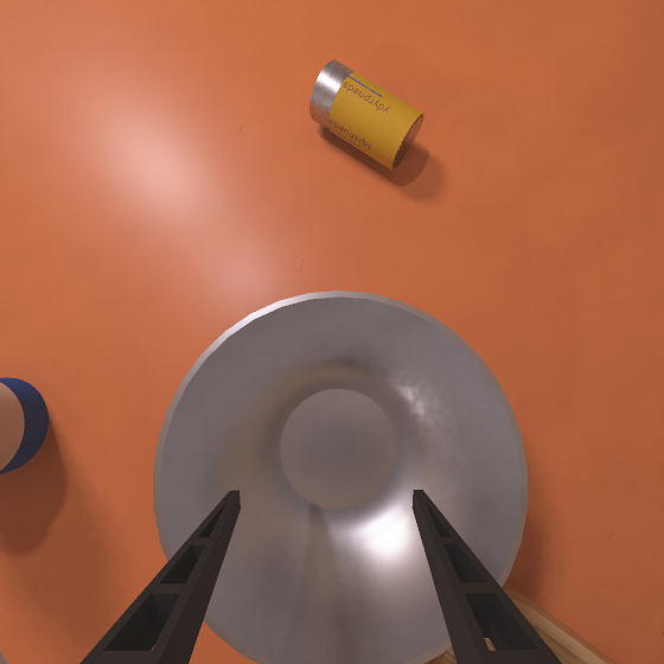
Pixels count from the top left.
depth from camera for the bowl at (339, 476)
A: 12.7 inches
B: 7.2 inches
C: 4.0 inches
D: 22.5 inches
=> B
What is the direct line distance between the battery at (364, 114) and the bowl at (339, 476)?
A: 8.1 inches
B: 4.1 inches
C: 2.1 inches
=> A
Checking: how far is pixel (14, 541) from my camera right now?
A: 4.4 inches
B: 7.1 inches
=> B
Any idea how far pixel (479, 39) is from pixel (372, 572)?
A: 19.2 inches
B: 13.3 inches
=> B
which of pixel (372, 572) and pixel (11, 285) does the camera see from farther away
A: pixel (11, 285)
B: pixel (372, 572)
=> A
